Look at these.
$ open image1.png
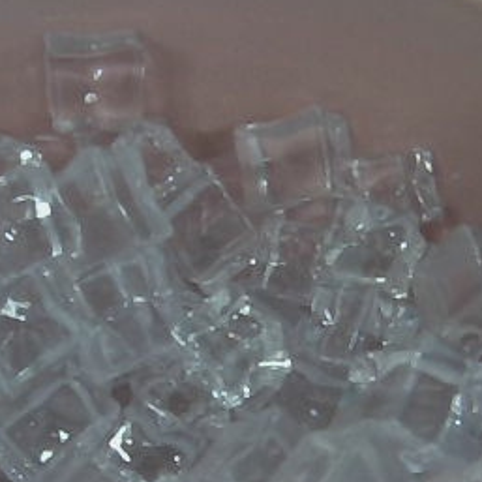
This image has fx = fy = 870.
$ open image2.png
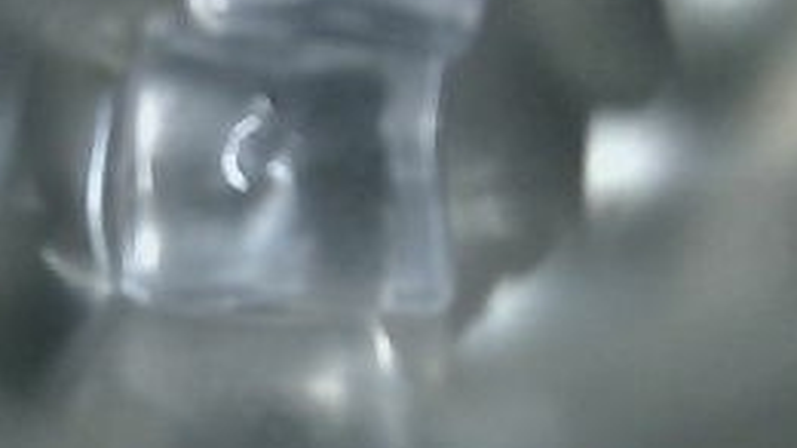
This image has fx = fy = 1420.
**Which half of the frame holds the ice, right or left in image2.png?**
left

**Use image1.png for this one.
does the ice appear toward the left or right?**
left

